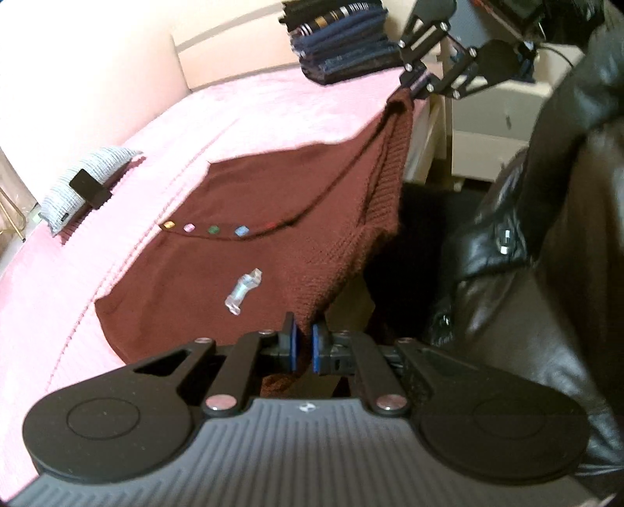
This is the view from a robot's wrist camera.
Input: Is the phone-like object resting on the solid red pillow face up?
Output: The pillow isn't solid red; it has a pale blue-grey and white pattern, and the dark object on it shows no clear screen.
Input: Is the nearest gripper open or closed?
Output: It is nearly closed, with its fingertips close together at the knit fabric.
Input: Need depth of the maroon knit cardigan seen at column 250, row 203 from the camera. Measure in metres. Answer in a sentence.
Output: The maroon knit cardigan seen at column 250, row 203 has a depth from the camera of 0.472m.
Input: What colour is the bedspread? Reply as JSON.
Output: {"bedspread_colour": "pink"}
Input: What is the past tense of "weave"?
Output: Wove
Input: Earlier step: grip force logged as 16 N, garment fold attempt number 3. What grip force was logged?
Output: 16 N
